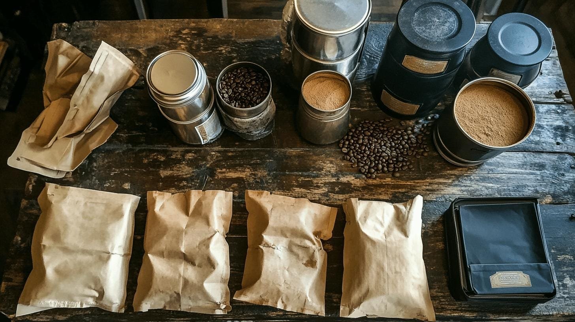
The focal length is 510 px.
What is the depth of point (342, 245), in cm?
88.7
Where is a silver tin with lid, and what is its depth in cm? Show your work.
Position in the image: (185, 96)
Edges: (161, 53), (207, 142)
Size in the image = √((207 - 161)² + (142 - 53)²) = 100 px
Actual size ≈ 16.2 cm
Distance = focal length · actual size / size in the image = 510 · 16.2 / 100 = 82.6 cm
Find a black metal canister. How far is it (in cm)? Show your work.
Position in the image: (509, 50)
Edges: (456, 81), (548, 31)
Size in the image = √((548 - 456)² + (81 - 31)²) = 105 px
Actual size ≈ 18.1 cm
Distance = focal length · actual size / size in the image = 510 · 18.1 / 105 = 87.9 cm
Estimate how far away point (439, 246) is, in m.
0.889
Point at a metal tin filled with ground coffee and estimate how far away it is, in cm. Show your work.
Position in the image: (484, 122)
Edges: (438, 150), (528, 95)
Size in the image = √((528 - 438)² + (150 - 95)²) = 105 px
Actual size ≈ 18.3 cm
Distance = focal length · actual size / size in the image = 510 · 18.3 / 105 = 88.9 cm
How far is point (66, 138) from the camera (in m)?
0.908
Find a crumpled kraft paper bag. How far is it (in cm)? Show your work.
Position in the image: (76, 111)
Edges: (35, 172), (110, 46)
Size in the image = √((110 - 35)² + (172 - 46)²) = 147 px
Actual size ≈ 26.3 cm
Distance = focal length · actual size / size in the image = 510 · 26.3 / 147 = 91.2 cm
